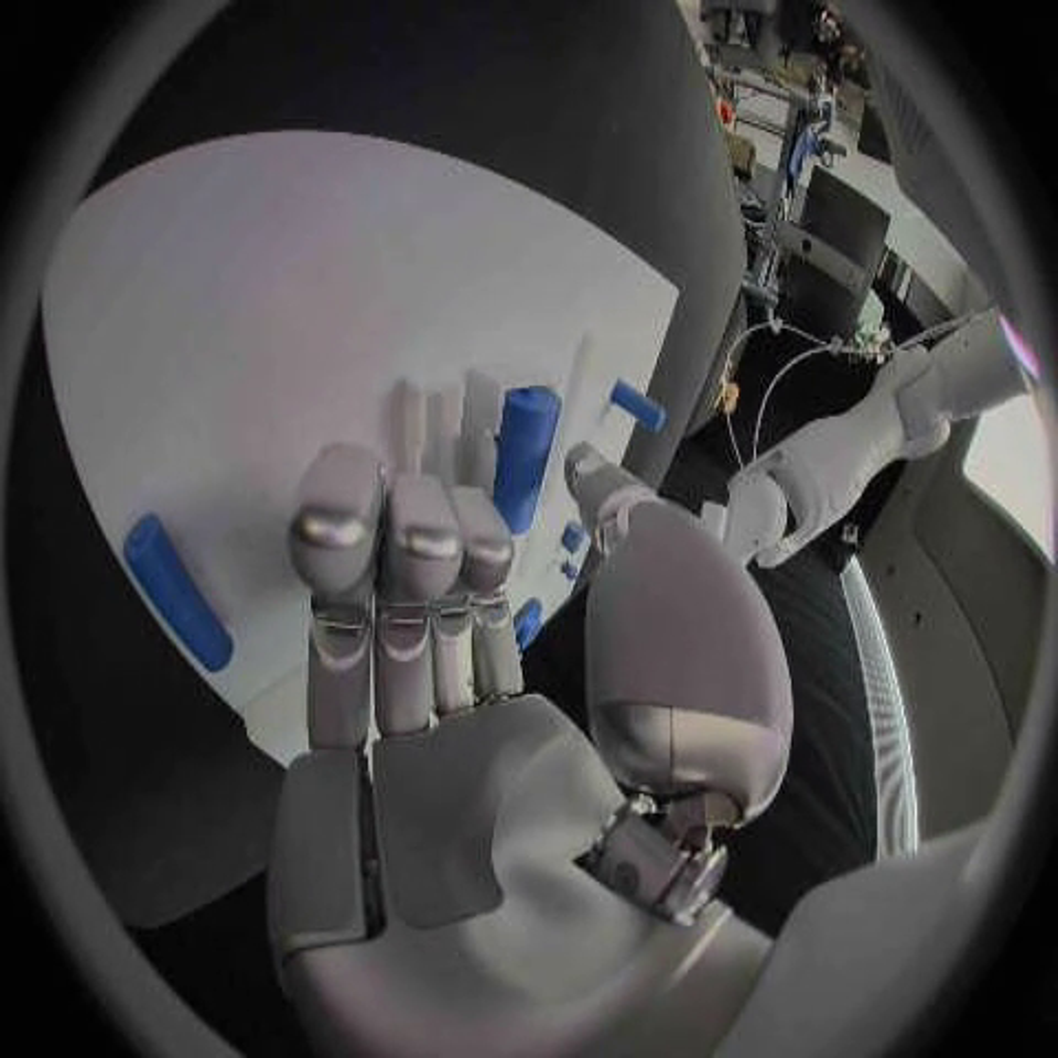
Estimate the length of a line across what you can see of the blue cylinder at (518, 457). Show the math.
Physical span ~ 2.3 cm
Endpoints: (496, 453), (546, 463)
Span in pixels = sqrt((546 - 496)**2 + (463 - 453)**2) = 51 px
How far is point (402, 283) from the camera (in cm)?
8.0
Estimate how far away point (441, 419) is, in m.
0.120
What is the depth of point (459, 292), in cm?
9.7
